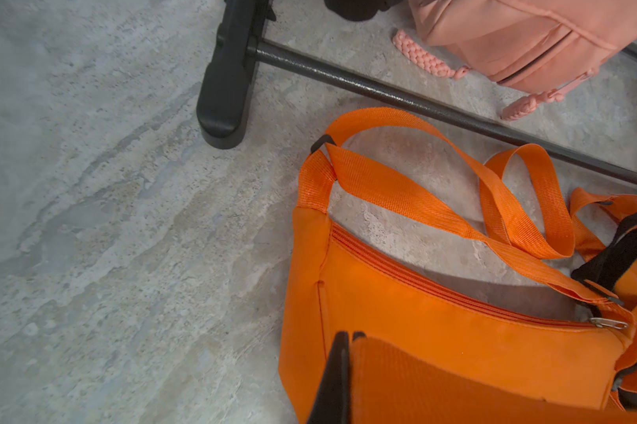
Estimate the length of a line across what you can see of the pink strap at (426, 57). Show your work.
Actual size ≈ 7.4 cm
Opposite edges: (392, 38), (462, 77)
Size in the image = √((462 - 392)² + (77 - 38)²) = 80 px
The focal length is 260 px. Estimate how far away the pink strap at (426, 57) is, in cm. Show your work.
Depth = focal length × actual size / size in the image = 260 × 7.4 / 80 = 24.1 cm
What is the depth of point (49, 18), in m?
0.16
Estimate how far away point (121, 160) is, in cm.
16.3
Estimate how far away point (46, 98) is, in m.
0.16
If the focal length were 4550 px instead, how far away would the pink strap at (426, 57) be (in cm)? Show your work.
Depth = focal length × actual size / size in the image = 4550 × 7.4 / 80 = 420.9 cm
